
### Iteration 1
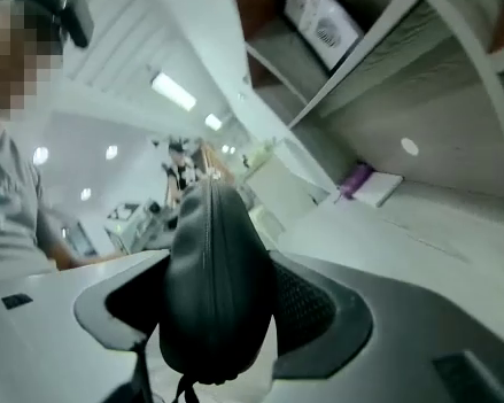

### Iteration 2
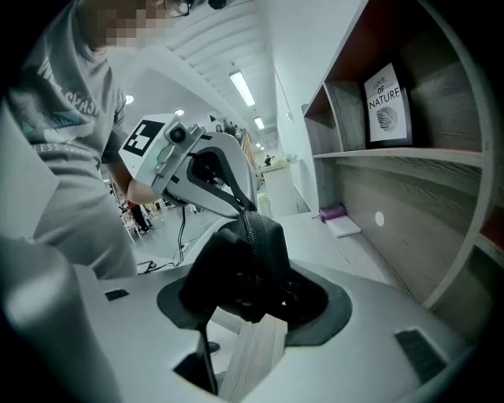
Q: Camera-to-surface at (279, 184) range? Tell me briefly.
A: The surface at (279, 184) is at a depth of 119.7 cm.
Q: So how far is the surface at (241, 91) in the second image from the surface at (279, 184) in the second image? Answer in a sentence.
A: The actual distance between the surface at (241, 91) in the second image and the surface at (279, 184) in the second image is close to 196.0 cm.
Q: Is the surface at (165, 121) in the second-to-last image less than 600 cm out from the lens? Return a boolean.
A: True
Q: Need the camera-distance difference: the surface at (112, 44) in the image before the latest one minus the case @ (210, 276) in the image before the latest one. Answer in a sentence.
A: The additional distance from the camera to the surface at (112, 44) in the image before the latest one, beyond the case @ (210, 276) in the image before the latest one, is 85.1 cm.
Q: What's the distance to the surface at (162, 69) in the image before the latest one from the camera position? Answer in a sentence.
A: From where the picture was taken, the surface at (162, 69) in the image before the latest one is about 178.8 cm away.
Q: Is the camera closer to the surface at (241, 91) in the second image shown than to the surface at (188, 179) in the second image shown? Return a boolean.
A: False
